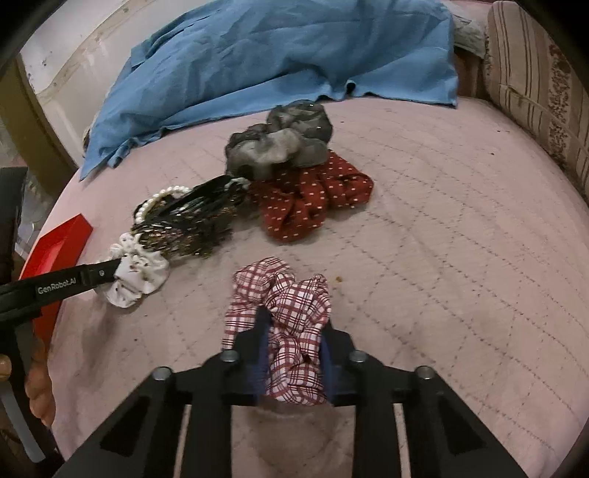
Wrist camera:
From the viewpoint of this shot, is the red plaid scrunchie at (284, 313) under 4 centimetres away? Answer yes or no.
No

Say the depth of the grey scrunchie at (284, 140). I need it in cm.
The depth is 14.5 centimetres.

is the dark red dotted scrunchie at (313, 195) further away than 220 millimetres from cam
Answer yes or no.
No

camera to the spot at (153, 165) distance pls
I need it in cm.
About 31.7 centimetres from the camera.

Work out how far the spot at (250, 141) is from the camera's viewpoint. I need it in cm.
Depth: 15.2 centimetres.

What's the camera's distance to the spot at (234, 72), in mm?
Roughly 329 millimetres from the viewpoint.

